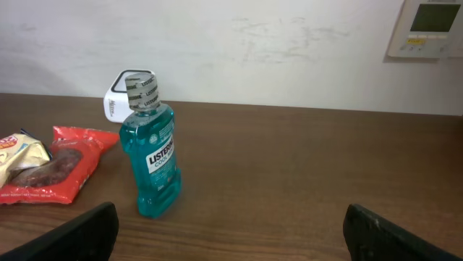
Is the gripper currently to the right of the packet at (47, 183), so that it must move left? yes
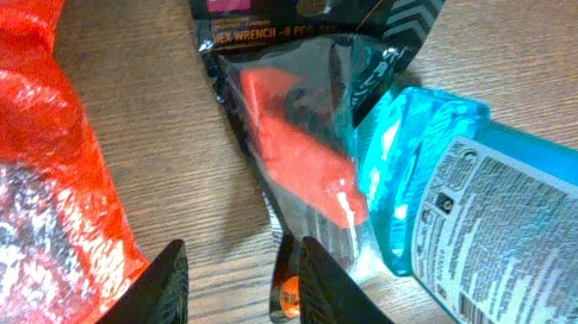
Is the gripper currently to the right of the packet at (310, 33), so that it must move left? no
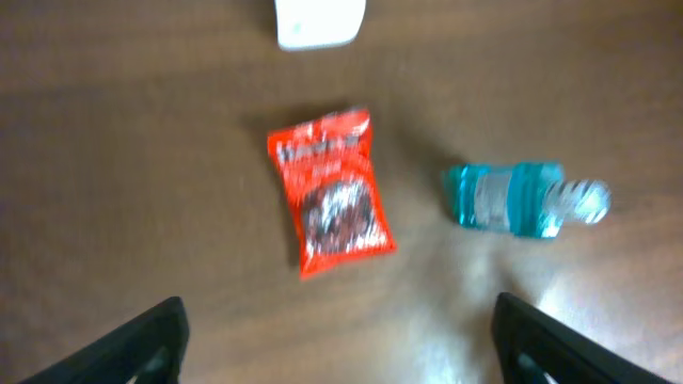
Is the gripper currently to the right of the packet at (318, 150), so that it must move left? yes
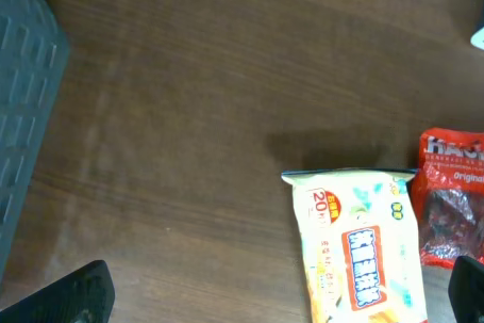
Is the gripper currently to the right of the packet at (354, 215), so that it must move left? no
